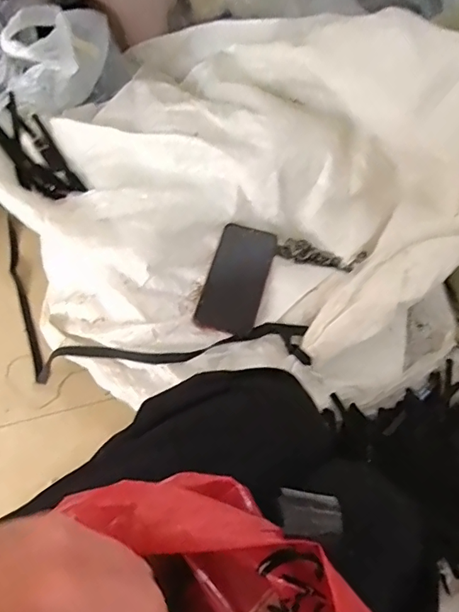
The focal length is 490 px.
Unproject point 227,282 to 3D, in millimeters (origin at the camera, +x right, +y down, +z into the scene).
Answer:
(-2, -30, 651)

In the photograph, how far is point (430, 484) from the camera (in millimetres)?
577

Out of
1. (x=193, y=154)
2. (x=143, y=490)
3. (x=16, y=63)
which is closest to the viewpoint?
(x=143, y=490)

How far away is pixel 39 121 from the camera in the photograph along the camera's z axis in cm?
74.9

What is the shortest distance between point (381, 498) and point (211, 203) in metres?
0.44

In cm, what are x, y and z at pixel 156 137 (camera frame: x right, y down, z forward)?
(-9.9, -22.8, 69.4)

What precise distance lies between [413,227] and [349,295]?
0.356ft

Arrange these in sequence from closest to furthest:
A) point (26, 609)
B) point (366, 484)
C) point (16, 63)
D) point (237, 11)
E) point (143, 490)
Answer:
point (26, 609) → point (143, 490) → point (366, 484) → point (16, 63) → point (237, 11)

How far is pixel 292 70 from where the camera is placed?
752mm

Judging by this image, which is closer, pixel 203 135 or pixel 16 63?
pixel 203 135

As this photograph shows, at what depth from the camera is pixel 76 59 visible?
0.80 meters

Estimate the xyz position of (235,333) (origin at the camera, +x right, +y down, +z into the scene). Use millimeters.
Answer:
(8, 35, 613)

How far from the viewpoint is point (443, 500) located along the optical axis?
0.56 metres

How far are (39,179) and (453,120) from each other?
1.825 ft

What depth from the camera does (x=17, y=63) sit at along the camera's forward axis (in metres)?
0.79

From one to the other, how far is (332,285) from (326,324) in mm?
67

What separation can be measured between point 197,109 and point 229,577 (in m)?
0.61

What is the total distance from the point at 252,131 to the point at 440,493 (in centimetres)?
52.1

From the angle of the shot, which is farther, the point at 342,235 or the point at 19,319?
the point at 19,319

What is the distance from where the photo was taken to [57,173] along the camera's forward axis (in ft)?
2.40

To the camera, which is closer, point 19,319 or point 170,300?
point 170,300

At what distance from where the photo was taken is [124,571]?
0.20 m

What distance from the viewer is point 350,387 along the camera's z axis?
621 mm
